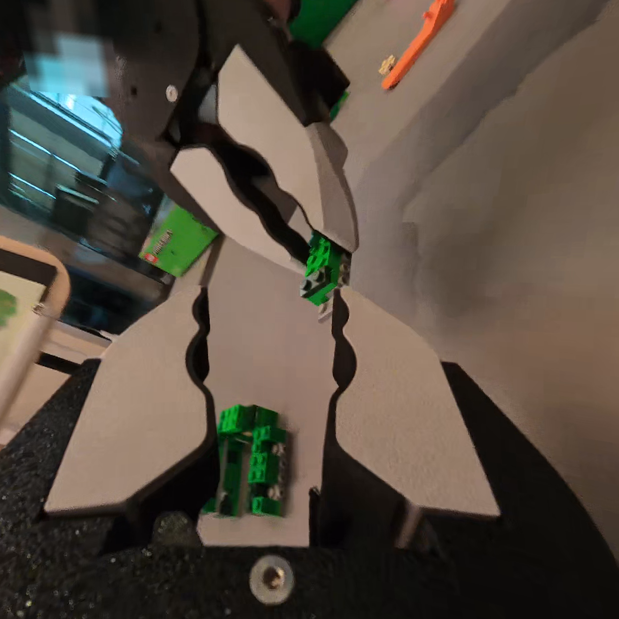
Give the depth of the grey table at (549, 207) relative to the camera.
Roughly 17 centimeters.

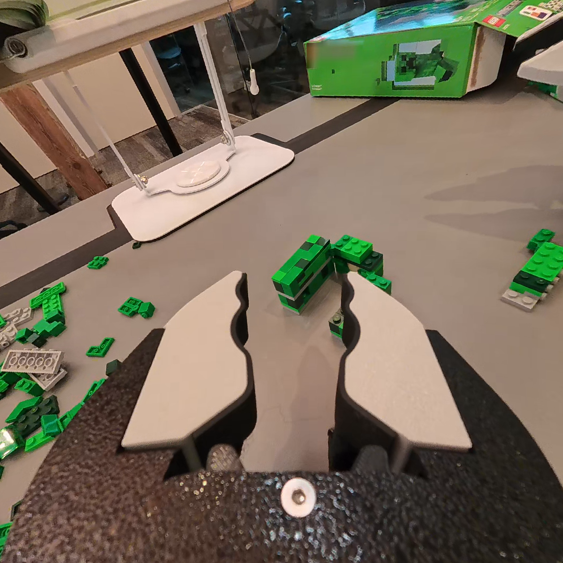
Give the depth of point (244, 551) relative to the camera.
Roughly 4 centimeters.

